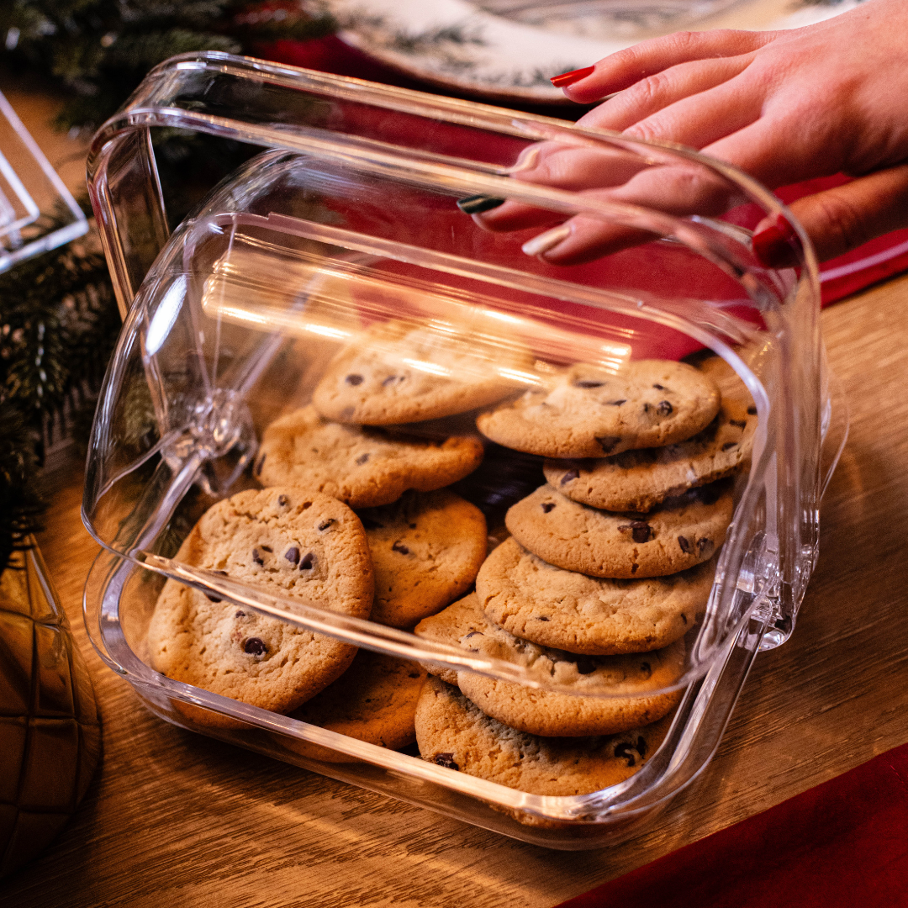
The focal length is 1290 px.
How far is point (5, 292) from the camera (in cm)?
46.9
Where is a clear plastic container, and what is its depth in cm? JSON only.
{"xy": [443, 282], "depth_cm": 40.2}
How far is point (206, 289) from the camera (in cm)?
41.9
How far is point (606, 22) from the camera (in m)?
0.523
